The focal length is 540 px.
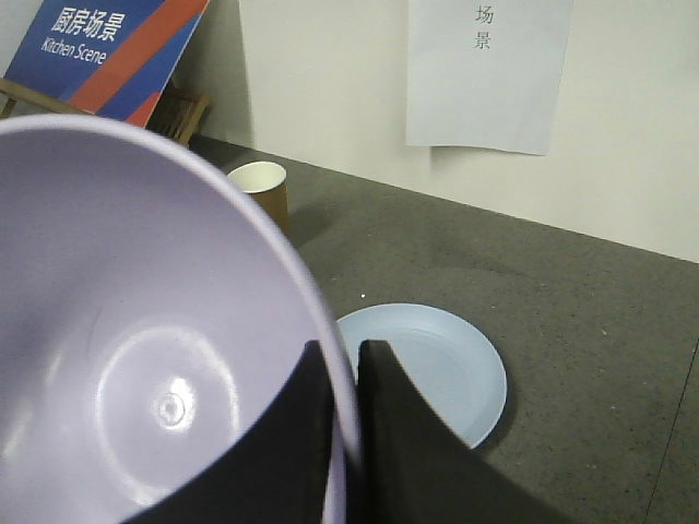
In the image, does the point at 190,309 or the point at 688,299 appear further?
the point at 688,299

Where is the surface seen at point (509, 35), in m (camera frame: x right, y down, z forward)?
(0.210, -0.274, 0.706)

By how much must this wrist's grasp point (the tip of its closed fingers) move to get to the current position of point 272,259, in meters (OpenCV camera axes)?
(-0.020, -0.026, 0.024)

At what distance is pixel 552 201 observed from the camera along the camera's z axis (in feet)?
2.640

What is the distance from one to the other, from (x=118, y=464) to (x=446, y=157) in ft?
2.542

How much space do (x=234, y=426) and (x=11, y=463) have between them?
0.067m

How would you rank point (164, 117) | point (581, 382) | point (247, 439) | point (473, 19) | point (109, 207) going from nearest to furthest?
point (247, 439), point (109, 207), point (581, 382), point (473, 19), point (164, 117)

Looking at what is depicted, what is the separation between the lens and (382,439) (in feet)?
0.260

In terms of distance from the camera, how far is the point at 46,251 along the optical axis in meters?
0.161

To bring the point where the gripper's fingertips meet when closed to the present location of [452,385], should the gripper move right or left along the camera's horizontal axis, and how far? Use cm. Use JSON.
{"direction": "right", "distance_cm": 11.2}

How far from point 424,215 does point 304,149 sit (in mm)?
318

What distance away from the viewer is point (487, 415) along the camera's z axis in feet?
1.735

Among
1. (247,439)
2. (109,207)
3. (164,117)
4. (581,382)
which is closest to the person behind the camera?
(247,439)

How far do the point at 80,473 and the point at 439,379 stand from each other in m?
0.468

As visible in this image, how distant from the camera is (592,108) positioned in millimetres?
705

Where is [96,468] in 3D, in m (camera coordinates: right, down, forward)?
(-0.077, 0.069, 0.166)

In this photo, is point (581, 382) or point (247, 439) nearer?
point (247, 439)

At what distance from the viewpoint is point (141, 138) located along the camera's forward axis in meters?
0.121

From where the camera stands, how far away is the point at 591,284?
70.6 centimetres

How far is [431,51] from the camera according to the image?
0.742 m

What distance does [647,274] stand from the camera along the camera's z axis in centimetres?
71.2

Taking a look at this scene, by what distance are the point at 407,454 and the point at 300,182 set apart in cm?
95.8

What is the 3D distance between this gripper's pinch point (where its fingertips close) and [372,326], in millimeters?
536

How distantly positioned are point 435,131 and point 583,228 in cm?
26.2

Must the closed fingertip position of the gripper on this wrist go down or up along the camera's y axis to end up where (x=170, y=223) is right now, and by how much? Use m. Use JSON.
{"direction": "up", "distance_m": 0.036}

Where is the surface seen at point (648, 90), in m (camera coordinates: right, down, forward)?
(0.363, -0.188, 0.656)

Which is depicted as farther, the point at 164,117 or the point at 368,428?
the point at 164,117
